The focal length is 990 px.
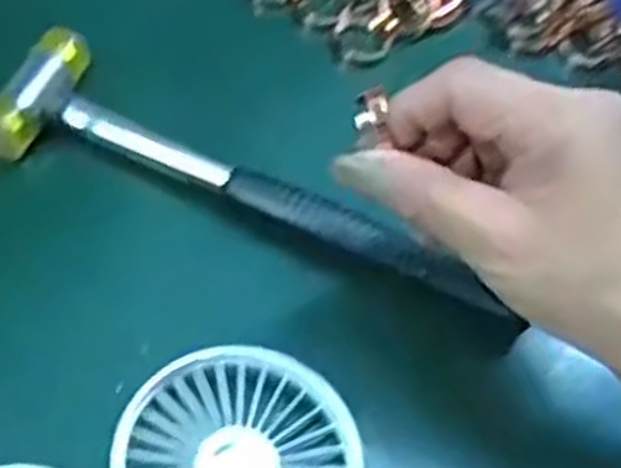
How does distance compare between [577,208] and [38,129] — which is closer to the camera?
[577,208]

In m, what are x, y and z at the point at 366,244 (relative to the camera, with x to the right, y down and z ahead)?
(0.022, 0.005, 0.404)

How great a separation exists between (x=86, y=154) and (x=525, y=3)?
0.718 ft

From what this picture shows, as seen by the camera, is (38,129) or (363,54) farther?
(363,54)

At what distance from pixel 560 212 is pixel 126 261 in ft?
0.673

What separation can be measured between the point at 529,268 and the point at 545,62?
0.634ft

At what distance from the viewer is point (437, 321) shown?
0.410m

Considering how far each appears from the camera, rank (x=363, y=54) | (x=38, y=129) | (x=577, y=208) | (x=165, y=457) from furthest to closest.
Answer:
(x=363, y=54)
(x=38, y=129)
(x=165, y=457)
(x=577, y=208)

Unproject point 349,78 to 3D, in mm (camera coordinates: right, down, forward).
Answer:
(18, -73, 478)

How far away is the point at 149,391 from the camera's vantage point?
0.361m

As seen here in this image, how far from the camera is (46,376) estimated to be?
1.481 ft

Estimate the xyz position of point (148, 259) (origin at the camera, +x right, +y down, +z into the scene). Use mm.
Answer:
(-73, 11, 442)

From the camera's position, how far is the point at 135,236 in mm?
440

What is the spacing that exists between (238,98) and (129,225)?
10.2 centimetres

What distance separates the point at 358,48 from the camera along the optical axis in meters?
0.474

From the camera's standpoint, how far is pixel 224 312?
0.436 metres

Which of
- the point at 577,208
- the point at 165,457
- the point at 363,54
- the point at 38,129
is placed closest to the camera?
the point at 577,208

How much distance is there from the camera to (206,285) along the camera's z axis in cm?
43.8

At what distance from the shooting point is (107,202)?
0.437 metres

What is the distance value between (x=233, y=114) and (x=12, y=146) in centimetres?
12.5

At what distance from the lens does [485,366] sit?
404 mm

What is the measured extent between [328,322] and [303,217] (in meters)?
0.046

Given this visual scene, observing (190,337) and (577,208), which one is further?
(190,337)
